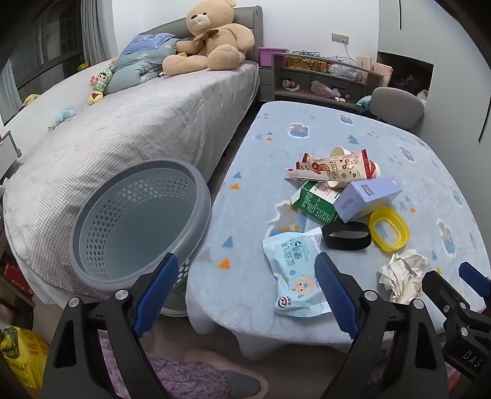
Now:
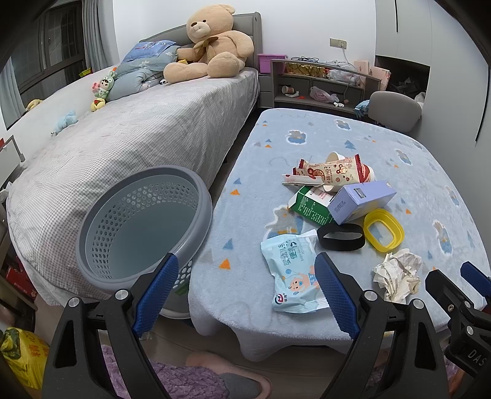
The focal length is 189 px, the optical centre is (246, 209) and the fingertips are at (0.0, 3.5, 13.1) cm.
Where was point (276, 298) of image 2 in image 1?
[279, 301]
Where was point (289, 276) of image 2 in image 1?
[293, 278]
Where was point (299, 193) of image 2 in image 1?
[303, 188]
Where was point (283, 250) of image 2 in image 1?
[287, 250]
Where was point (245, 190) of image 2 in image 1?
[246, 184]
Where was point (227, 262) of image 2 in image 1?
[227, 261]
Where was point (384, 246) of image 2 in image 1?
[390, 246]
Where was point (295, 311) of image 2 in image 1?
[299, 315]
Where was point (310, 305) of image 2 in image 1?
[315, 309]
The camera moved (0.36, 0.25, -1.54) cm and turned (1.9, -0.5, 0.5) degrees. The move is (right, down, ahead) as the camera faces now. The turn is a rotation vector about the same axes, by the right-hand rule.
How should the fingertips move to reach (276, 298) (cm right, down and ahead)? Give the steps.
In image 1: (279, 301)
Lens distortion: small
Corrected for the turn = (279, 301) rotated by (-1.9, 0.5, -0.5) degrees = (282, 309)
Parallax in y = 309 - 298 = 11 px
Pixels from centre = 309 - 209 = 100 px
Depth = (focal length × move down - pixels from centre × move ahead) / parallax = (189 × 0.25 - 100 × (-1.54)) / 11 = (47.25 - (-154)) / 11 = 201.25 / 11 = 18.3 cm
Right of the camera ≈ 3.1 cm
Down from the camera ≈ 9.4 cm
Offset = (right, down, depth) - fingertips = (3.1, 9.4, 18.3) - (0.0, 3.5, 13.1) = (3.1, 5.9, 5.2) cm
If I closed now, would that point be between the fingertips? no
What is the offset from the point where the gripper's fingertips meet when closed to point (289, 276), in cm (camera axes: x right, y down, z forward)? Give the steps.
In image 1: (293, 278)
Lens distortion: small
Corrected for the turn = (293, 278) rotated by (-1.9, 0.5, -0.5) degrees = (296, 285)
Parallax in y = 285 - 276 = 9 px, too small to triangulate
Depth by eye ≈ 19.3 cm
Right of the camera ≈ 4.7 cm
Down from the camera ≈ 7.3 cm
Offset = (right, down, depth) - fingertips = (4.7, 7.3, 19.3) - (0.0, 3.5, 13.1) = (4.7, 3.8, 6.2) cm
If I closed now, would that point be between the fingertips? no
